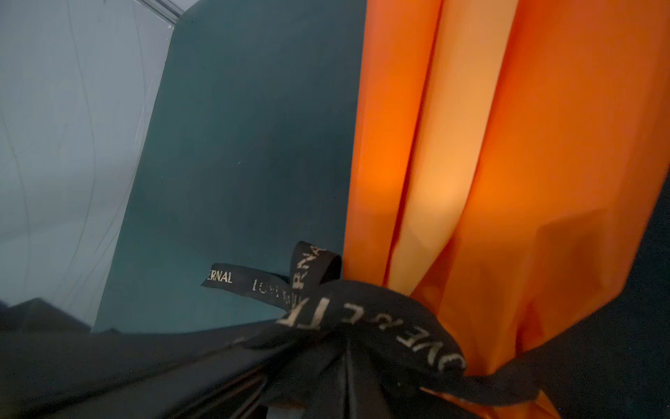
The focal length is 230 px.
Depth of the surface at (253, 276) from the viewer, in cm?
Approximately 22.6 centimeters.
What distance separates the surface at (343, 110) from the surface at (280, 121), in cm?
That's roughly 8.3 centimeters.
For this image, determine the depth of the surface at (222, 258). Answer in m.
Depth: 0.267 meters.
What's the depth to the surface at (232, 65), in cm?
I'd estimate 34.4 centimeters.
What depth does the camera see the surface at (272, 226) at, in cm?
Roughly 23.2 centimeters.
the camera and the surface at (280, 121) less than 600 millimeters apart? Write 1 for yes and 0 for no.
1
